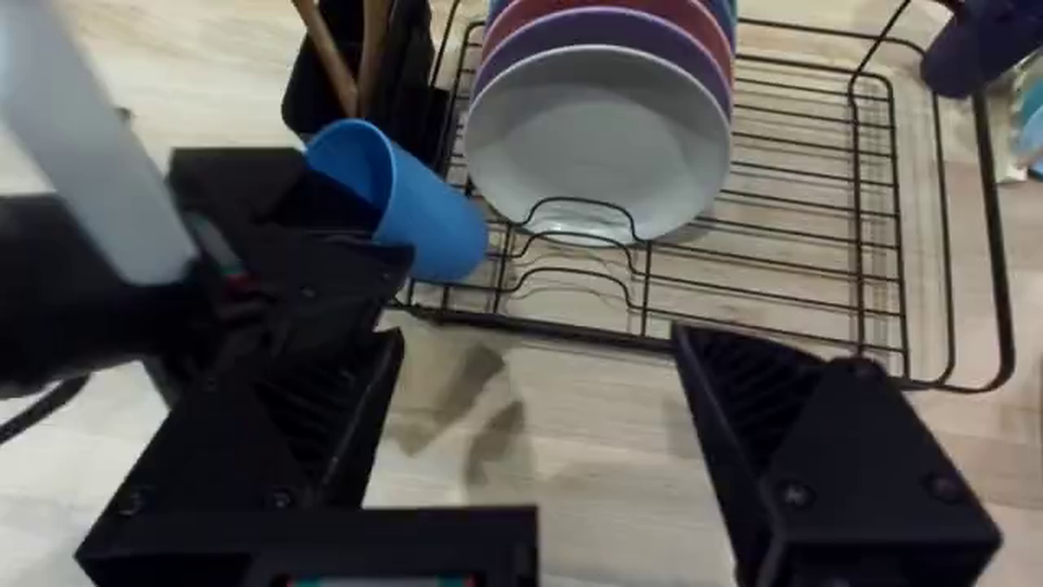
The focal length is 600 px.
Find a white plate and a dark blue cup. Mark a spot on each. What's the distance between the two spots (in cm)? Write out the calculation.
White plate: at (603, 137), depth ≈ 39.4 cm
Dark blue cup: at (978, 41), depth ≈ 45.6 cm
Gap across the image ≈ 30.8 cm
Depth gap = 45.6 − 39.4 = 6.2 cm
Total distance = √(gap across the image² + depth gap²) = √(30.8² + 6.2²) = 31.4 cm
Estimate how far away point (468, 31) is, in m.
0.51
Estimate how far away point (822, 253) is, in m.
0.47
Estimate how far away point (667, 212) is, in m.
0.43
